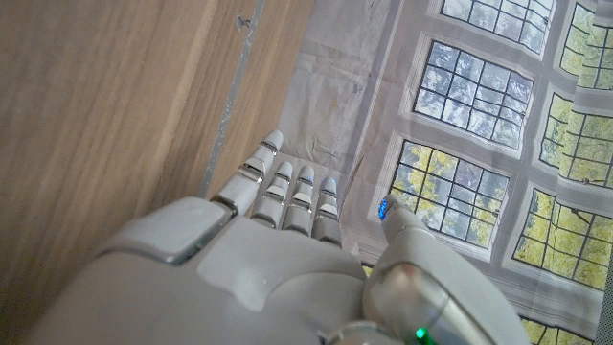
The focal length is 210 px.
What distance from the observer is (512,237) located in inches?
19.75

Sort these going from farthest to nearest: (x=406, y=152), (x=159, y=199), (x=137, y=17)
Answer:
(x=406, y=152) → (x=159, y=199) → (x=137, y=17)

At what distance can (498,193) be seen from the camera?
0.50m

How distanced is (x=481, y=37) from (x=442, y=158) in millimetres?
286

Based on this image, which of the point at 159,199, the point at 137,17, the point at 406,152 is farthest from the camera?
the point at 406,152

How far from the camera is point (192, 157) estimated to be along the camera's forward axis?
200 mm

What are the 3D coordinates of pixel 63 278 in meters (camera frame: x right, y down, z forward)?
(-0.131, 0.048, 0.113)

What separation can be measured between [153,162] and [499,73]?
699mm

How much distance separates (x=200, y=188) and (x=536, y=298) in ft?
2.49

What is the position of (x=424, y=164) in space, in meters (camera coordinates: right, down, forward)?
(0.262, -0.033, 0.487)

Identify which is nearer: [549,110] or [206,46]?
[206,46]

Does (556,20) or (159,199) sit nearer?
(159,199)

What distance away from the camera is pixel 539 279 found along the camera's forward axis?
507mm

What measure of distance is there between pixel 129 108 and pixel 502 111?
683 mm

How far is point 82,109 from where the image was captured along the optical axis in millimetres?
101

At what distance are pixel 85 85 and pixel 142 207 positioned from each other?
83 mm

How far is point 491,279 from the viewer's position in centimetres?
49.6

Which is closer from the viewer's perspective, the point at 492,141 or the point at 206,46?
the point at 206,46

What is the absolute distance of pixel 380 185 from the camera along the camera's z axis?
484 mm

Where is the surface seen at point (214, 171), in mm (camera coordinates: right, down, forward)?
(-112, -10, 248)

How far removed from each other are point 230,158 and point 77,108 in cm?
18.6

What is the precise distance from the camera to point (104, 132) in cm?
11.4

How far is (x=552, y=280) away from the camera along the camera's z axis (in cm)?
51.7
